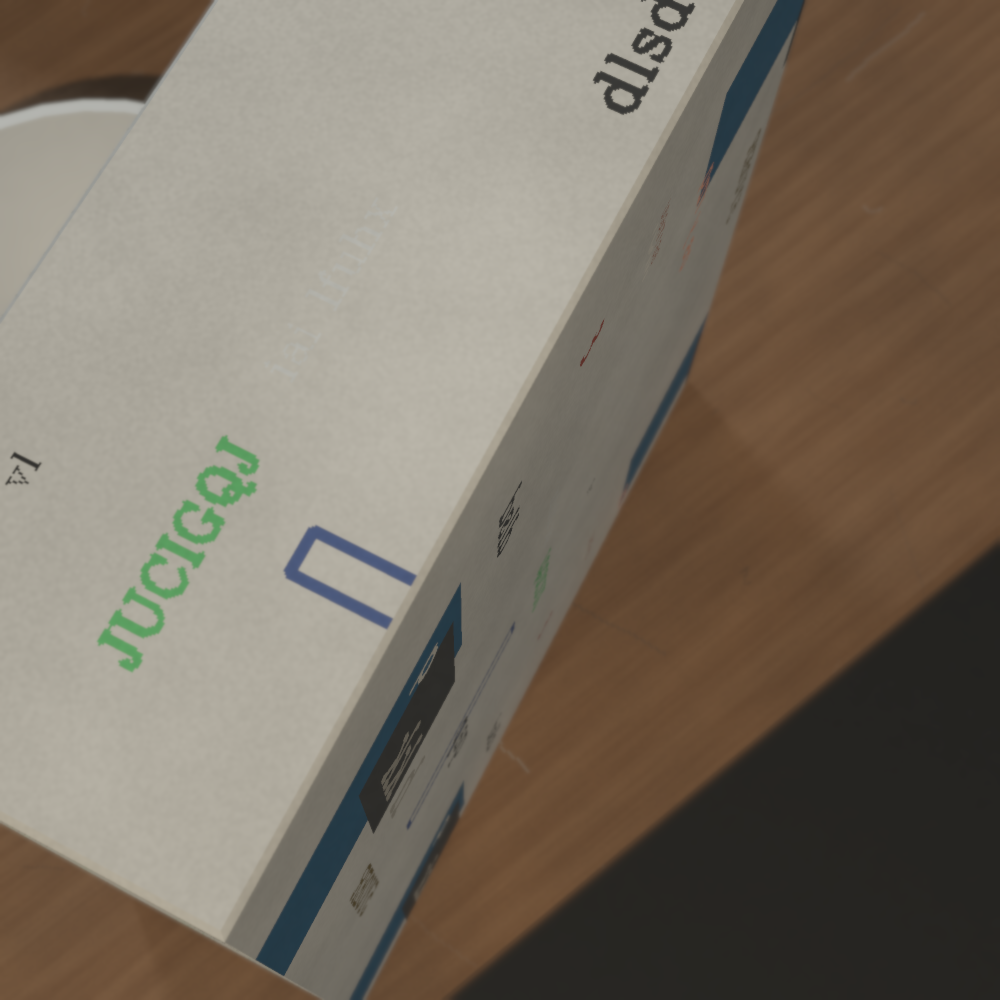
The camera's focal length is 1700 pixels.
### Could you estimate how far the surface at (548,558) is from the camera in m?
0.297

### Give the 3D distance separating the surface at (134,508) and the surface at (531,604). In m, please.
0.133

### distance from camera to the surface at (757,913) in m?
1.251

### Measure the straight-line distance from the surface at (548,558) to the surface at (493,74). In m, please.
0.114

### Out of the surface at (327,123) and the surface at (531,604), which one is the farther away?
surface at (531,604)

